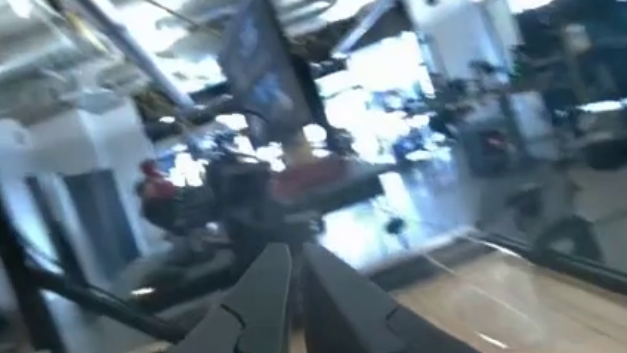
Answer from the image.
Prompt: Using depth, how far is pixel x=485, y=263 from pixel x=348, y=107?
1: 4.24 meters 2: 1.94 meters
Response: 1: 4.24 meters

Prompt: What is the true 3D distance from pixel x=562, y=46 to pixel x=559, y=68?
1: 0.09 meters 2: 0.04 meters 3: 0.19 meters
Response: 3: 0.19 meters

Prompt: In this photo, does pixel x=454, y=99 lie less than 10 meters from the point the shot was taken from?
1: No 2: Yes
Response: 2: Yes

Prompt: Which is nearer in depth, pixel x=485, y=263 or pixel x=562, y=46?
1: pixel x=562, y=46 2: pixel x=485, y=263
Response: 2: pixel x=485, y=263

Prompt: what depth is pixel x=348, y=107 at
1: 7.45 meters 2: 4.92 meters
Response: 2: 4.92 meters

